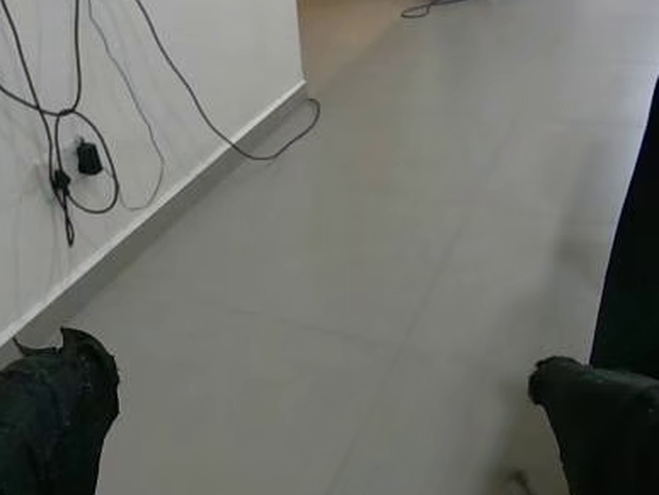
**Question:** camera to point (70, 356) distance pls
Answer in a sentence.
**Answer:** It's 9.2 centimetres away.

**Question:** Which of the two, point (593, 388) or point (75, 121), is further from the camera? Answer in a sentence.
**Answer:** Point (75, 121) is farther.

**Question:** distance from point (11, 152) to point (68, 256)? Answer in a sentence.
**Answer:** That's roughly 24.3 centimetres.

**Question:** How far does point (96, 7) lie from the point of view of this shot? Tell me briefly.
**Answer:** About 127.0 centimetres from the camera.

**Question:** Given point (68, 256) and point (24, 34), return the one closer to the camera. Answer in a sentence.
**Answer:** I'd say point (24, 34).

